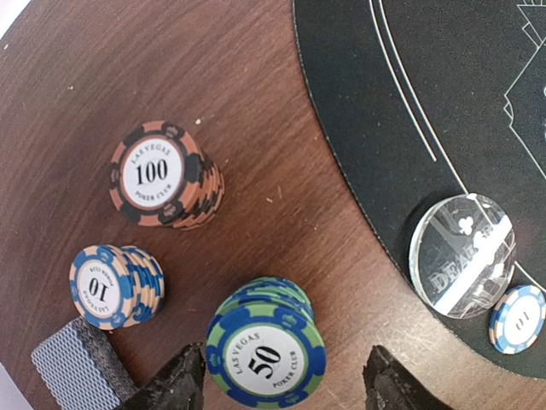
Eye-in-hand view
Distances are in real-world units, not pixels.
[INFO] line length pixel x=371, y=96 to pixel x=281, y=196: 6.8 cm
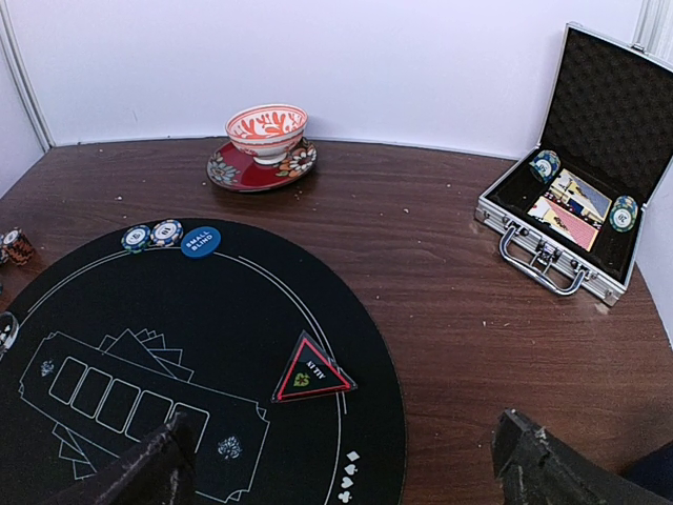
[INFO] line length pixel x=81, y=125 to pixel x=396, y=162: 67.6 cm
